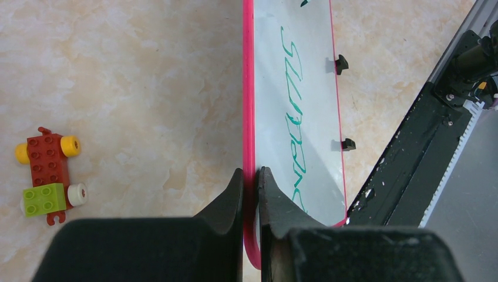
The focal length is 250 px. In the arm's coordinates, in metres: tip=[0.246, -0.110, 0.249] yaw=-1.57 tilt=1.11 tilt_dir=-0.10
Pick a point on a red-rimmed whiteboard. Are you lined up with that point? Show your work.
Red-rimmed whiteboard: pixel (293, 138)
Spot straight below the gripper: (223, 189)
Error right in the image ≈ 0.041 m
Error up in the image ≈ 0.034 m
Image right, in the arm's axes = (cos(yaw), sin(yaw)) = (cos(-1.57), sin(-1.57)) = (0.001, -1.000)
Image up, in the arm's axes = (-sin(yaw), cos(yaw)) = (1.000, 0.001)
Move = error right * image right + error up * image up = 0.041 * (0.001, -1.000) + 0.034 * (1.000, 0.001) = (0.034, -0.041) m
Goal = tip + move = (0.246, -0.110) + (0.034, -0.041) = (0.280, -0.151) m
Distance to move = sqrt(0.034^2 + (-0.041)^2) = 0.053 m
Lined up (within 0.02 m)? 0.053 >= 0.02, so no
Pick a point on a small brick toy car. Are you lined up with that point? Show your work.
Small brick toy car: pixel (54, 196)
Spot straight below the gripper: (223, 189)
Error right in the image ≈ -0.196 m
Error up in the image ≈ -0.012 m
Image right, in the arm's axes = (cos(yaw), sin(yaw)) = (cos(-1.57), sin(-1.57)) = (0.001, -1.000)
Image up, in the arm's axes = (-sin(yaw), cos(yaw)) = (1.000, 0.001)
Move = error right * image right + error up * image up = -0.196 * (0.001, -1.000) + (-0.012) * (1.000, 0.001) = (-0.012, 0.196) m
Goal = tip + move = (0.246, -0.110) + (-0.012, 0.196) = (0.234, 0.086) m
Distance to move = sqrt((-0.012)^2 + 0.196^2) = 0.196 m
Lined up (within 0.02 m)? 0.196 >= 0.02, so no
